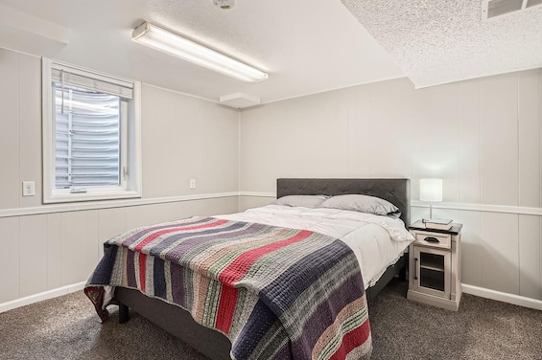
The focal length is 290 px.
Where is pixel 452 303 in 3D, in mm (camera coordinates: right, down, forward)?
(1534, 1040, 2436)

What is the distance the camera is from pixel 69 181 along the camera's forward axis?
2.99m

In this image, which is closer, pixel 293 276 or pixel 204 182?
pixel 293 276

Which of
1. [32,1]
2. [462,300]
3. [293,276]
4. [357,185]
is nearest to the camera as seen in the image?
[293,276]

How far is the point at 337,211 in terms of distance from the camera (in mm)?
2975

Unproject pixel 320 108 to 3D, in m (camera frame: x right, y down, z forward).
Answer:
(0.66, -0.95, 3.77)

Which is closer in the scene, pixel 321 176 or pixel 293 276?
pixel 293 276

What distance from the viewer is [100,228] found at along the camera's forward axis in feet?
10.2

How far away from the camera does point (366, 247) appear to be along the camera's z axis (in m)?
2.06

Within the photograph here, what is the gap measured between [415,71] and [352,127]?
1070 millimetres

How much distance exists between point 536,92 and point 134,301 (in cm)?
369

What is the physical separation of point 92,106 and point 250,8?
7.53ft

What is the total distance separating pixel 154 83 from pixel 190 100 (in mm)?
561

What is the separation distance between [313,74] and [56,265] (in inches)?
126

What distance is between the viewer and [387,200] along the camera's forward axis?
3.13 m

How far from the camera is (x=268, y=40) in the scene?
229cm

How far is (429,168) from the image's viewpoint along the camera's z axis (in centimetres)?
299

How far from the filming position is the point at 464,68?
2.46m

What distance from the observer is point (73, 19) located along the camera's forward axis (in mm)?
2021

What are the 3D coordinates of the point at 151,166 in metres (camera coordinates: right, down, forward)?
(-1.45, -0.17, 3.51)

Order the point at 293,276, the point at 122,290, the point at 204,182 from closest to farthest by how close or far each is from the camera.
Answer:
the point at 293,276
the point at 122,290
the point at 204,182

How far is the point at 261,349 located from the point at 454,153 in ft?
8.74

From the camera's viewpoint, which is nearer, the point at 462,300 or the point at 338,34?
the point at 338,34
